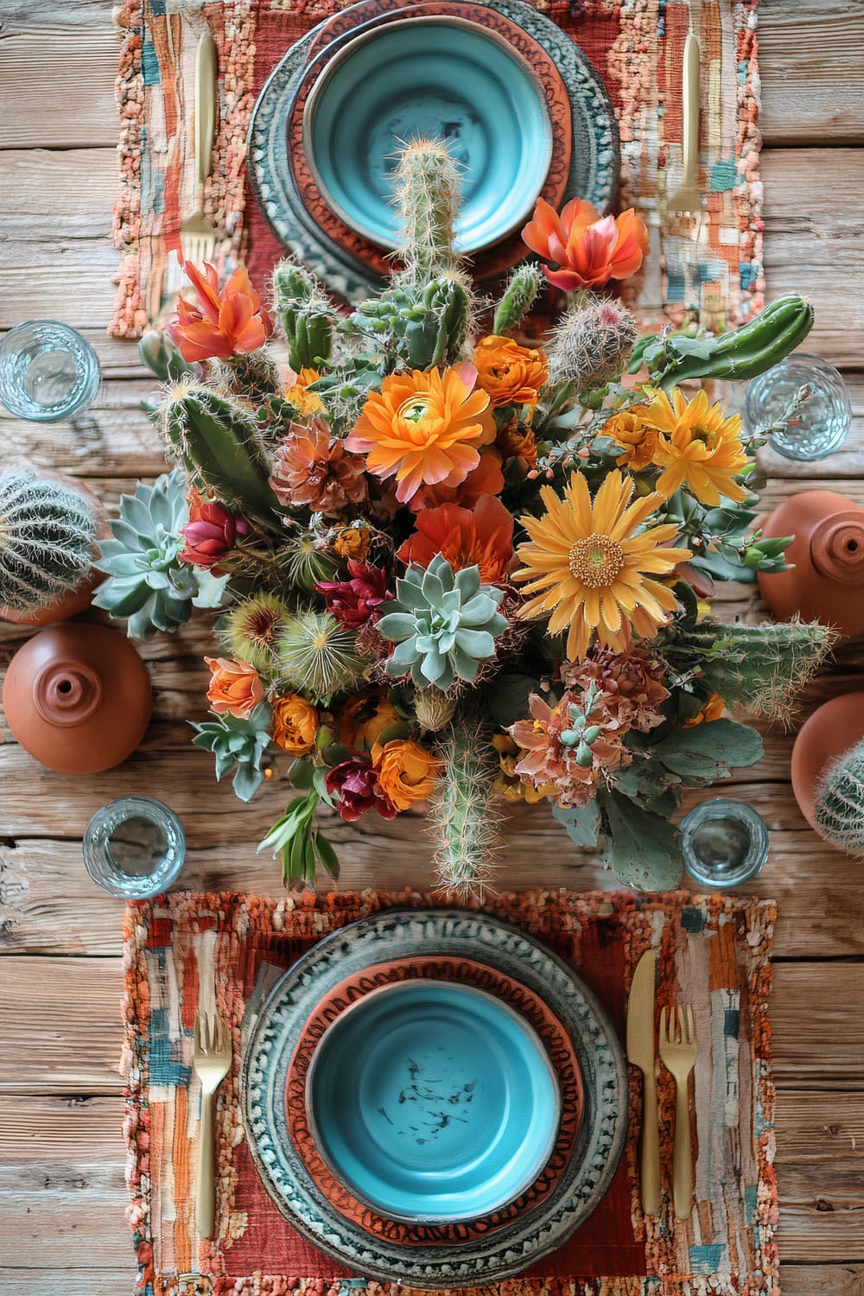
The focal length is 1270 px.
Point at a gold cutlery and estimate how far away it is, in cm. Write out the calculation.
Position in the image: (645, 1064)
Endpoints: (645, 950), (651, 1212)
Size in pixels = √((651 - 645)² + (1212 - 950)²) = 262 px
Real size ≈ 19.8 cm
Depth = focal length × real size / size in pixels = 1270 × 19.8 / 262 = 96.0 cm
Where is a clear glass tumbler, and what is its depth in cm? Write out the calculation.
Position in the image: (812, 414)
Endpoints: (760, 373), (842, 443)
Size in pixels = √((842 - 760)² + (443 - 373)²) = 108 px
Real size ≈ 8.5 cm
Depth = focal length × real size / size in pixels = 1270 × 8.5 / 108 = 100.0 cm
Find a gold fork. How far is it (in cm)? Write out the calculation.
Position in the image: (201, 147)
Endpoints: (196, 266), (209, 30)
Size in pixels = √((209 - 196)² + (266 - 30)²) = 236 px
Real size ≈ 18.9 cm
Depth = focal length × real size / size in pixels = 1270 × 18.9 / 236 = 101.7 cm
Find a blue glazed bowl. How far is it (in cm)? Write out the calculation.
Position in the image: (431, 1101)
Endpoints: (315, 1051), (550, 1150)
Size in pixels = √((550 - 315)² + (1150 - 1051)²) = 255 px
Real size ≈ 19.0 cm
Depth = focal length × real size / size in pixels = 1270 × 19.0 / 255 = 94.6 cm
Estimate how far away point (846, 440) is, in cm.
101.8
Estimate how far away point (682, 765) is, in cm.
75.9
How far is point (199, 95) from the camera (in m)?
1.012
